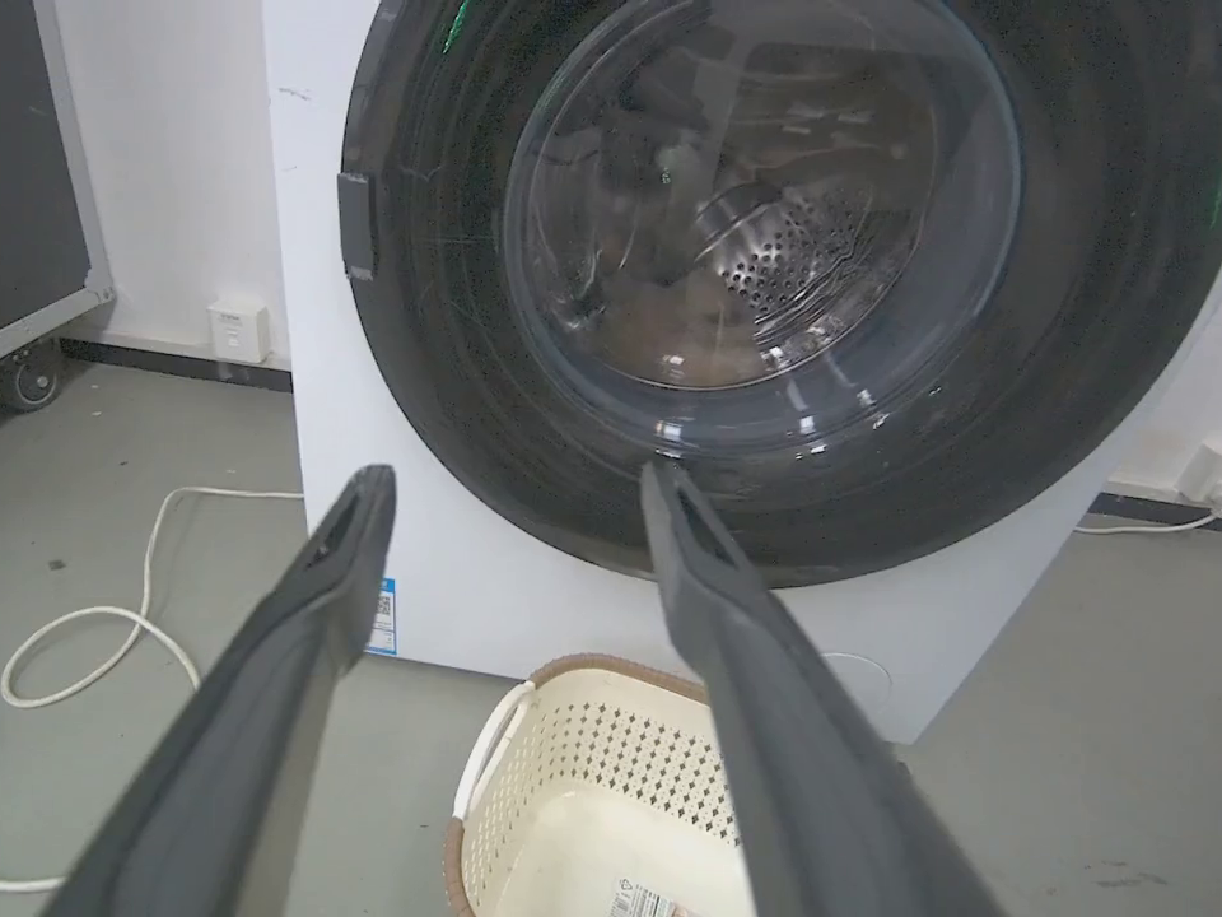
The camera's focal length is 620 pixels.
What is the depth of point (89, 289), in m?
1.04
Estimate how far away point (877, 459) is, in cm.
40.7
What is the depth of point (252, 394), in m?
1.14
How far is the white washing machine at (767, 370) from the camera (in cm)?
39.5
